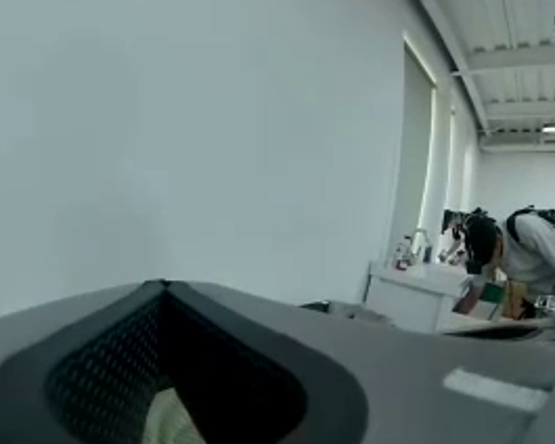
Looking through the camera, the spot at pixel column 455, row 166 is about 398.4 cm away.
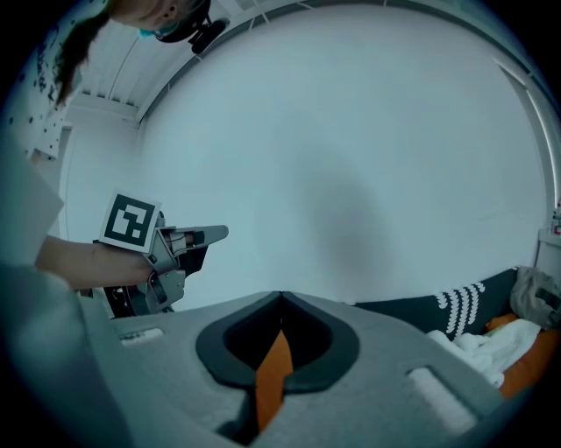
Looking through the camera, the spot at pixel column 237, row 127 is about 54.9 cm away.
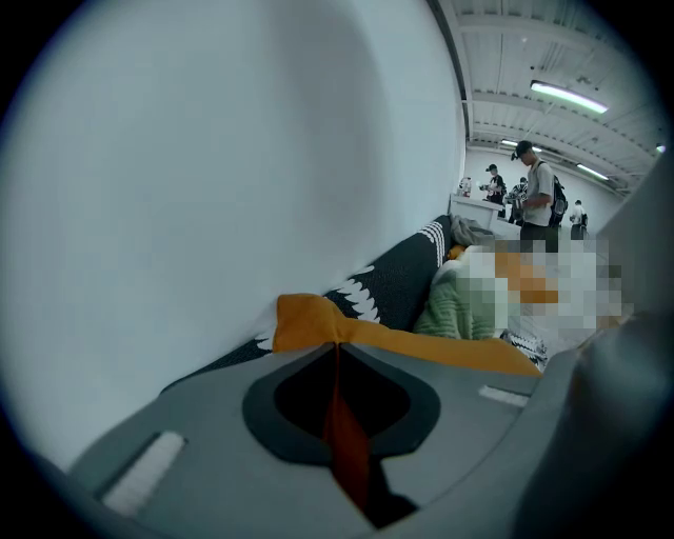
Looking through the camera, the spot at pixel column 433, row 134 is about 48.3 cm away.
